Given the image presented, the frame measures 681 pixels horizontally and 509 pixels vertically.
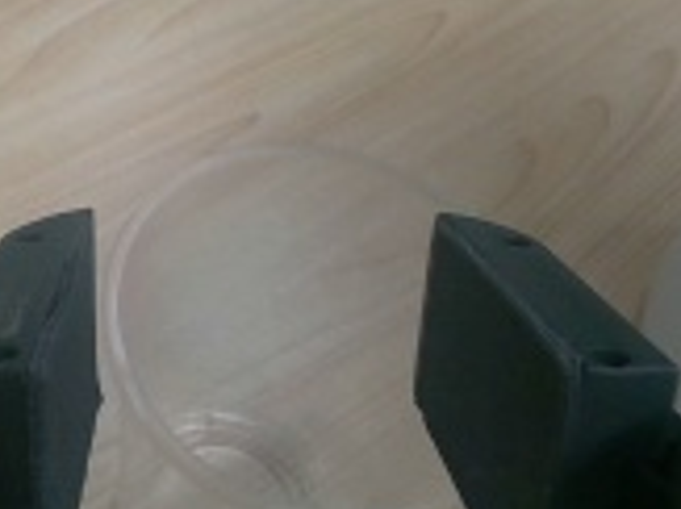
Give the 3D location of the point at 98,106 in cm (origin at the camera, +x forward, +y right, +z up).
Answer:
(27.9, -7.7, 4.7)

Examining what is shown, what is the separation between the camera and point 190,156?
278 mm

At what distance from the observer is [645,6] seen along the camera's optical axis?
38.9cm

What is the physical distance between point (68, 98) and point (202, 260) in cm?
13.7

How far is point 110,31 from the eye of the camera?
299 mm

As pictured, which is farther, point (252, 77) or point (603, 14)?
point (603, 14)

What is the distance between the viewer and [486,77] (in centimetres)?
33.7

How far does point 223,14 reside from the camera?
1.048ft

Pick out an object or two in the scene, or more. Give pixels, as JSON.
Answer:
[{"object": "clear plastic cup", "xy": [256, 385]}]

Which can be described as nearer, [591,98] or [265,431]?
[265,431]

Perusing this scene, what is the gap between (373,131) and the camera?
12.04 inches

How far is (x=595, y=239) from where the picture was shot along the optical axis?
30.5cm

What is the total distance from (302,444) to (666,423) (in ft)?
0.520

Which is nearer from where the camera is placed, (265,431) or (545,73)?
(265,431)

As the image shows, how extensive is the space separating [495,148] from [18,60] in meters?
0.160

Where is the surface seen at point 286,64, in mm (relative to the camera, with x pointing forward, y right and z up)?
(313, -20, 65)

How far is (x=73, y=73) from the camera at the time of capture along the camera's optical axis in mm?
284
